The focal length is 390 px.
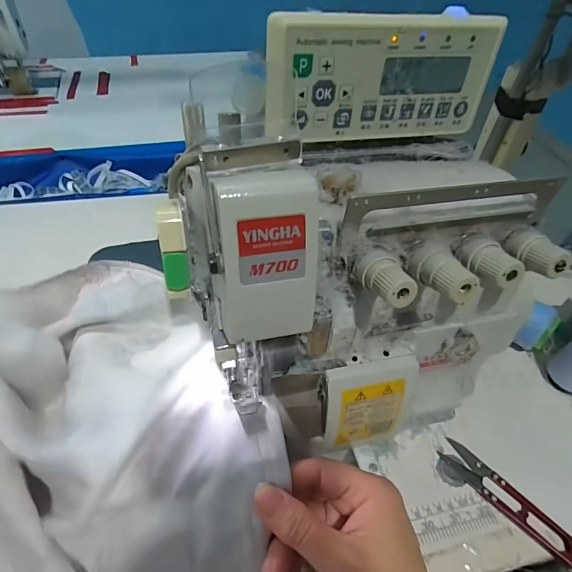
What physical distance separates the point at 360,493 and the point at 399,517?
0.080 ft

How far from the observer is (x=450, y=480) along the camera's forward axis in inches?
13.01

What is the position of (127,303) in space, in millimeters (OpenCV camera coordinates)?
(-115, 13, 274)

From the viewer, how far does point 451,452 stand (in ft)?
1.131

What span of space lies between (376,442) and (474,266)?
19.3cm

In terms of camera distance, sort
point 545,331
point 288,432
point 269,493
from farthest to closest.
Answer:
point 545,331
point 288,432
point 269,493

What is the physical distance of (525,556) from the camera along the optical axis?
11.52 inches

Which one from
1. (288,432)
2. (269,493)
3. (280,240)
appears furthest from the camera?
(288,432)

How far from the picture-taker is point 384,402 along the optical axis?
0.286m

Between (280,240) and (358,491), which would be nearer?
(280,240)

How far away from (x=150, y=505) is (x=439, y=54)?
0.317m

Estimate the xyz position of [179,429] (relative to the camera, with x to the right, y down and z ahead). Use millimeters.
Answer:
(-64, 86, 225)

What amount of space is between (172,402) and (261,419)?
0.056 meters

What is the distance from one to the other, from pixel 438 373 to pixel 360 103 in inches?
8.76

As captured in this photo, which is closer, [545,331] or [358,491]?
[358,491]

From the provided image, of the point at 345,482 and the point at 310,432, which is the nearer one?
the point at 345,482

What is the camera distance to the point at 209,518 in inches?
8.38

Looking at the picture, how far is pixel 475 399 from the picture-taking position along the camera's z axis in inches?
15.44

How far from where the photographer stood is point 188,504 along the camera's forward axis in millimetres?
211

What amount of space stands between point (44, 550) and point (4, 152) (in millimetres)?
764

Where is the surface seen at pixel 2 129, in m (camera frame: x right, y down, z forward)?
(-0.564, -0.310, 0.764)

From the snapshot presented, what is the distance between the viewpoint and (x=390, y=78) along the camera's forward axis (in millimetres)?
251

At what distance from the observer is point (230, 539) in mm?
214
